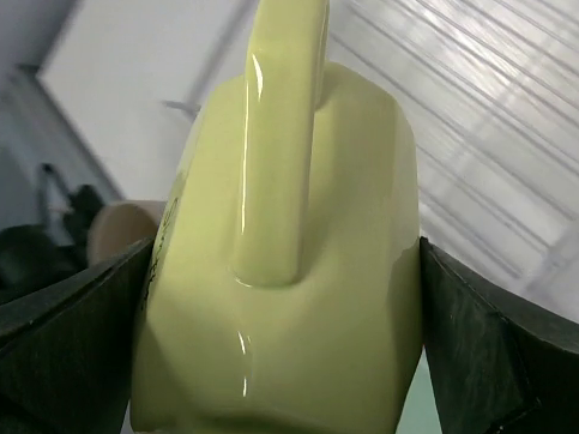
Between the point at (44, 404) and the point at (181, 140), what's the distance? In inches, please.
As the crow flies, the point at (44, 404) to the point at (181, 140) is 16.8 in.
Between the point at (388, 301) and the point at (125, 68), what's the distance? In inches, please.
As the crow flies, the point at (388, 301) to the point at (125, 68) is 19.8 in.
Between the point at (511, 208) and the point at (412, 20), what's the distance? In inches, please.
As the crow flies, the point at (511, 208) to the point at (412, 20) is 6.5 in.
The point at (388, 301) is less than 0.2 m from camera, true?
Yes
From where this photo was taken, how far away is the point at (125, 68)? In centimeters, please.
From the viewpoint of this photo, the point at (125, 68) is 52.3 cm away.
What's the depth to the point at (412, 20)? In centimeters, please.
The point at (412, 20) is at a depth of 36.7 cm.
